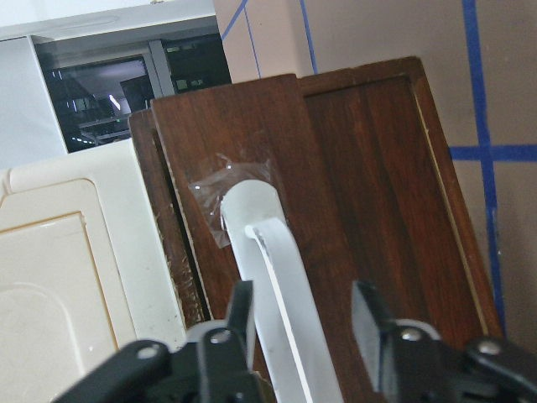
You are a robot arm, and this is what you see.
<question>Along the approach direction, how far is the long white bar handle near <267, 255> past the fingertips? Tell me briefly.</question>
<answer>Roughly 0.9 cm.</answer>
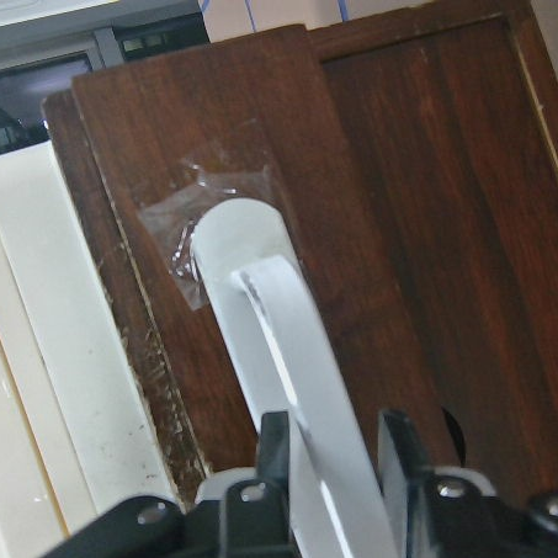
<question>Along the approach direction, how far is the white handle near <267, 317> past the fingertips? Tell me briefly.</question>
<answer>Roughly 1.5 cm.</answer>
